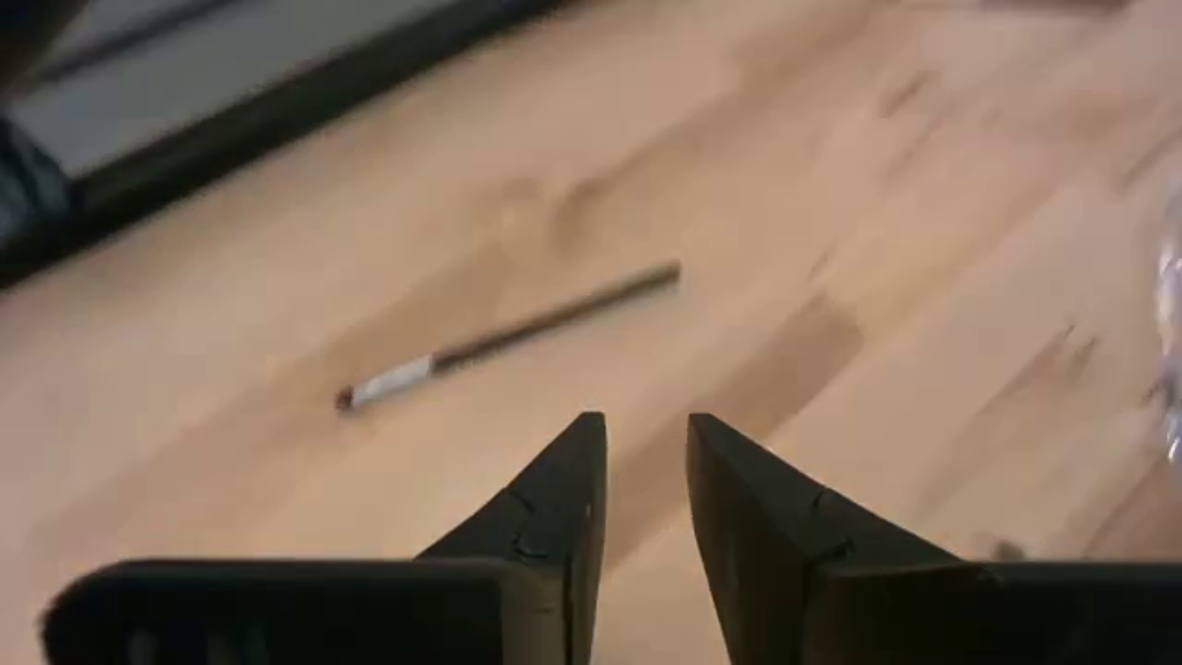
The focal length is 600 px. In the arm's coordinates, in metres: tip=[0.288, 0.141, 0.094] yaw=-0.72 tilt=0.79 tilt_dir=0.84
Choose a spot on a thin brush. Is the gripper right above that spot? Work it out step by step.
Thin brush: at (508, 333)
Spot straight below the gripper: (624, 525)
Offset right in the picture ≈ -0.043 m
Offset up in the picture ≈ 0.070 m
Picture right, in the arm's axes = (cos(yaw), sin(yaw)) = (cos(-0.72), sin(-0.72)) = (0.752, -0.659)
Picture up, in the arm's axes = (-sin(yaw), cos(yaw)) = (0.659, 0.752)
Move = offset right × picture right + offset up × picture up = -0.043 × (0.752, -0.659) + 0.070 × (0.659, 0.752) = (0.014, 0.081) m
Target = tip + move = (0.288, 0.141) + (0.014, 0.081) = (0.302, 0.222) m
Distance to move = √(0.014² + 0.081²) = 0.082 m
Lined up (within 0.02 m)? 0.082 ≥ 0.02, so no
